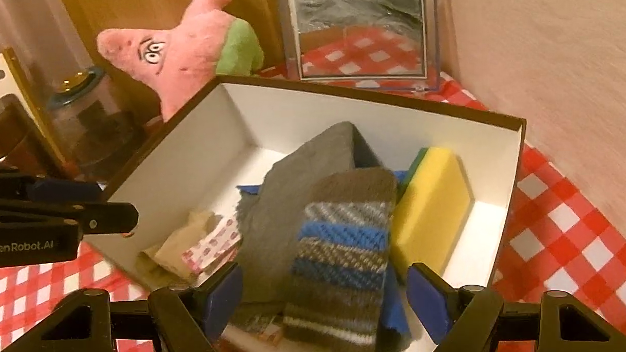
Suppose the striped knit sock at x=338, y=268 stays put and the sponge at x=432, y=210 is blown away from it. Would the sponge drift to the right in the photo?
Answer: Yes
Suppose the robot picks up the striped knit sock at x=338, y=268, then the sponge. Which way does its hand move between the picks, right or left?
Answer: Right
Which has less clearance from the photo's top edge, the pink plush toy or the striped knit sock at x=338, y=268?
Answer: The pink plush toy
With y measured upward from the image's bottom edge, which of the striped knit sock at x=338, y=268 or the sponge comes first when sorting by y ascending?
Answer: The striped knit sock
